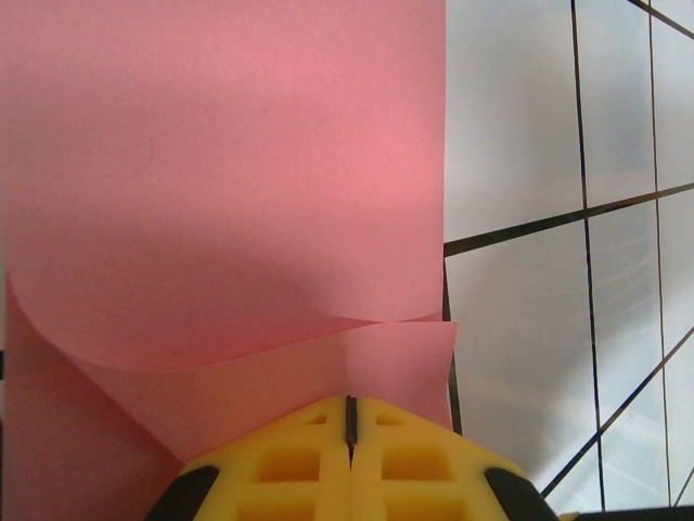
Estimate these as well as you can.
Q: What is the depth value of pixel column 576, row 102 in metres? No need to be exact.
A: 0.17
Q: How far is pixel column 434, row 367 from where the picture was taken in metres? No need to be exact.
A: 0.12
Q: Find the real distance, not the image one, between pixel column 434, row 367 and pixel column 470, row 428. I need it in metres. No need to be exact.
A: 0.03
Q: If I'm looking through this camera, how far away is pixel column 128, row 53 in metres? No need to be exact.
A: 0.07
Q: Which is the far one, pixel column 470, row 428 or pixel column 100, row 398?
A: pixel column 470, row 428
Q: What's the depth to pixel column 216, row 36 in metres? No need to be exact.
A: 0.08
Q: Not the pixel distance, the real one: how far is pixel column 136, row 380 from pixel column 216, row 36 in metres? No need to be exact.
A: 0.06
Q: Tell me the distance from the viewpoint to pixel column 136, row 380. I need it in metres. No need to be exact.
A: 0.07
